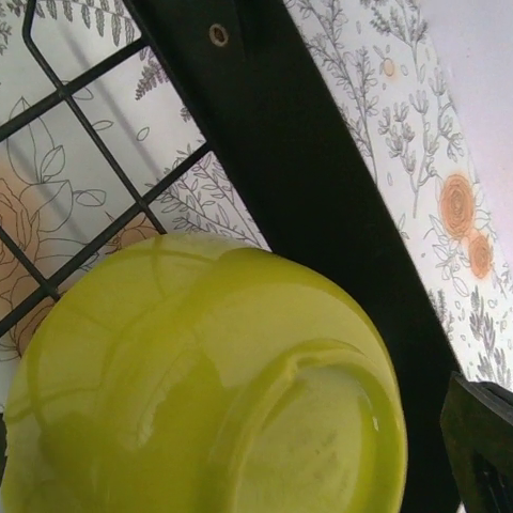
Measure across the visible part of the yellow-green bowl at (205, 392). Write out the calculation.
Real span: about 9.1 cm
Edge pixels: (18, 373), (393, 373)
Apparent span = 393 - 18 = 375 px
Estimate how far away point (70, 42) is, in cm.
14.5
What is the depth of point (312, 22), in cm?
20.6
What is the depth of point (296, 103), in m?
0.117
